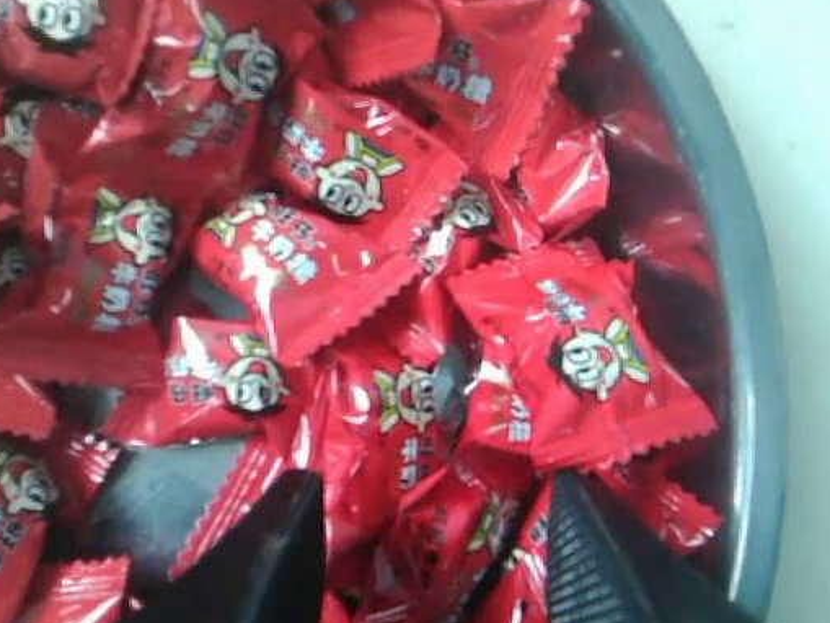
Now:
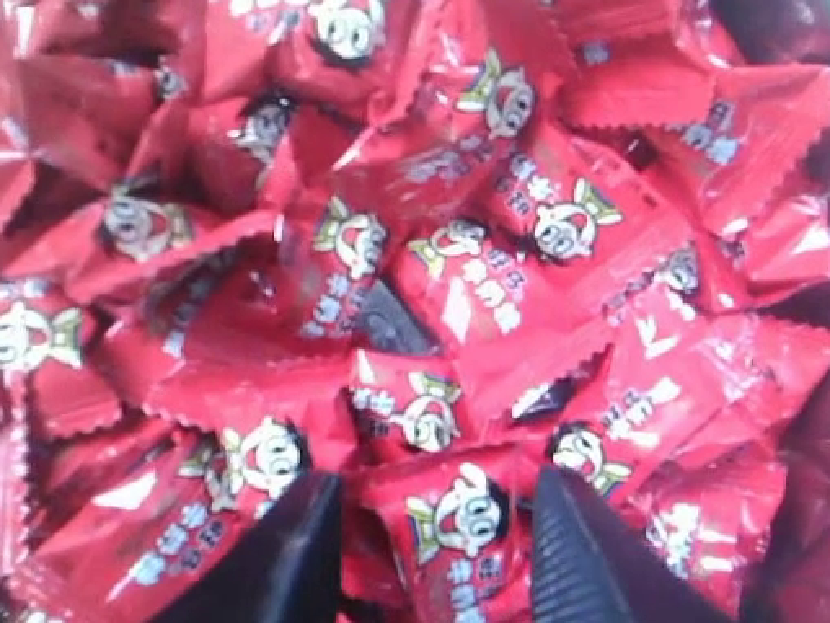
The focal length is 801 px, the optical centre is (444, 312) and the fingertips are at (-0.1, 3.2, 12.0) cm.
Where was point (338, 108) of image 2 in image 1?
[76, 94]
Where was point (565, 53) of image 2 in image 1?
[306, 11]
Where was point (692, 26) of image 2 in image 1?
out of view
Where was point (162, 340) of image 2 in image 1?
out of view
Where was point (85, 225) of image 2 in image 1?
out of view
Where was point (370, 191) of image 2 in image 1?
[137, 175]
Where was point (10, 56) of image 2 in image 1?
out of view
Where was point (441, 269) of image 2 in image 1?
[233, 238]
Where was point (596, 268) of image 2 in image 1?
[392, 220]
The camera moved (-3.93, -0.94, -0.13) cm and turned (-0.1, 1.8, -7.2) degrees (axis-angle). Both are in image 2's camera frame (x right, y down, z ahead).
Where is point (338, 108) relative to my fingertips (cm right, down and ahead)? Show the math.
Same point in image 1: (76, 94)
Lens distortion: small
Without the rotation = (76, 94) rotated by (0.1, -1.8, 7.2) degrees = (76, 43)
Shift in x = 76 - 338 = -262 px
Pixels from centre = 76 - 444 = -368 px
Depth = (focal length · move right - pixels from centre · move ahead) / shift = (801 · (-3.93) - (-368) · (-0.13)) / (-262) = (-3147.93 - 47.84) / (-262) = -3195.77 / (-262) = 12.2 cm
Right of the camera = (x - centre x) · depth / focal length = (338 - 444) · 12.2 / 801 = -1.6 cm
Down from the camera = (y - centre y) · depth / focal length = (108 - 312) · 12.2 / 801 = -3.1 cm
From the fingertips = (right, down, depth) - fingertips = (-1.6, -3.1, 12.2) - (-0.1, 3.2, 12.0) = (-1.5, -6.3, 0.2) cm
Between the fingers? no
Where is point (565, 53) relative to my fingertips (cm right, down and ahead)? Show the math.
Same point in image 1: (306, 11)
Lens distortion: small
Without the rotation = (306, 11) rotated by (0.1, -1.8, 7.2) degrees = (319, -9)
Shift in x = 319 - 565 = -246 px
Pixels from centre = 319 - 444 = -125 px
Depth = (focal length · move right - pixels from centre · move ahead) / shift = (801 · (-3.93) - (-125) · (-0.13)) / (-246) = (-3147.93 - 16.25) / (-246) = -3164.18 / (-246) = 12.9 cm
Right of the camera = (x - centre x) · depth / focal length = (565 - 444) · 12.9 / 801 = 1.9 cm
Down from the camera = (y - centre y) · depth / focal length = (53 - 312) · 12.9 / 801 = -4.2 cm
From the fingertips = (right, down, depth) - fingertips = (1.9, -4.2, 12.9) - (-0.1, 3.2, 12.0) = (2.0, -7.4, 0.9) cm
Between the fingers? no
